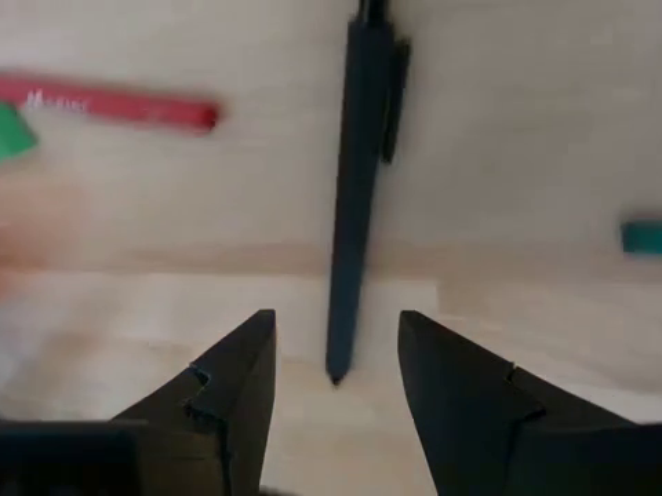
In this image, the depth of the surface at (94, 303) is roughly 8.3 in.
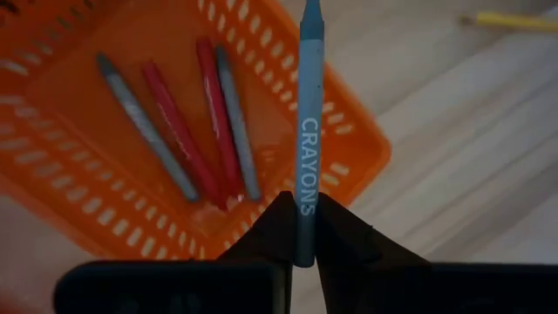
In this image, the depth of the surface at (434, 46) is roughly 7.7 in.
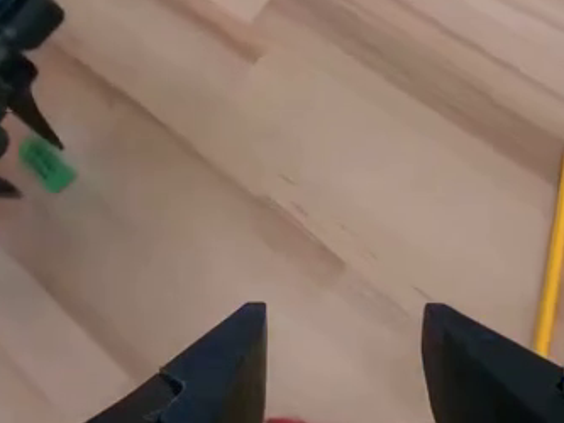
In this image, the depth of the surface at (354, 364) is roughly 12.3 in.
